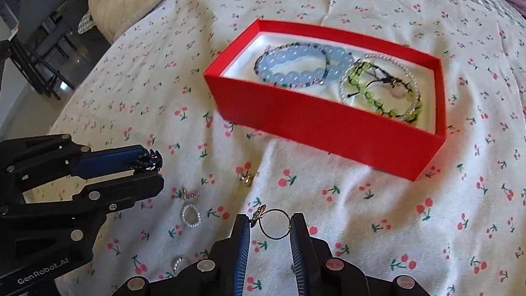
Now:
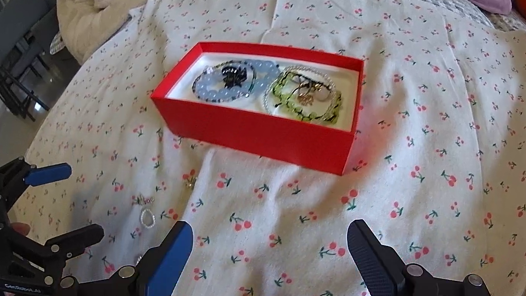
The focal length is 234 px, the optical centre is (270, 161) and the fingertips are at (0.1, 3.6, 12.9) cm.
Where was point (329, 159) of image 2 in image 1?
[406, 162]
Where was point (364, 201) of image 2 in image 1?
[437, 212]
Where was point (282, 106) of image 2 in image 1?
[359, 98]
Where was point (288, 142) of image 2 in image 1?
[364, 140]
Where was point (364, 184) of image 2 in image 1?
[439, 193]
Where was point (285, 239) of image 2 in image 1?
[353, 249]
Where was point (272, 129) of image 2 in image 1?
[349, 123]
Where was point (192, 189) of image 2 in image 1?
[250, 185]
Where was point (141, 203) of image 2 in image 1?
[183, 197]
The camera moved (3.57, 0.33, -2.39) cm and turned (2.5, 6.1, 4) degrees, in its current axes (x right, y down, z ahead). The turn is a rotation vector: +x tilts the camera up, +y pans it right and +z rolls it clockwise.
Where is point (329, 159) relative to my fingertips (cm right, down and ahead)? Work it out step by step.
In image 1: (406, 162)
Lens distortion: too large to triangulate
Depth by eye ≈ 17.7 cm
Right of the camera = (x - centre x) × depth / focal length = (329 - 270) × 17.7 / 234 = 4.5 cm
Down from the camera = (y - centre y) × depth / focal length = (159 - 161) × 17.7 / 234 = -0.2 cm
Offset = (right, down, depth) - fingertips = (4.5, -0.2, 17.7) - (0.1, 3.6, 12.9) = (4.4, -3.8, 4.8) cm
Would closing now pinch that exact spot? no
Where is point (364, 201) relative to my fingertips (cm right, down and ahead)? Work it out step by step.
In image 1: (437, 212)
Lens distortion: too large to triangulate
Depth by eye ≈ 16.8 cm
Right of the camera ≈ 7.2 cm
Down from the camera ≈ 3.1 cm
Offset = (right, down, depth) - fingertips = (7.2, 3.1, 16.8) - (0.1, 3.6, 12.9) = (7.1, -0.5, 3.9) cm
Would closing now pinch that exact spot? no
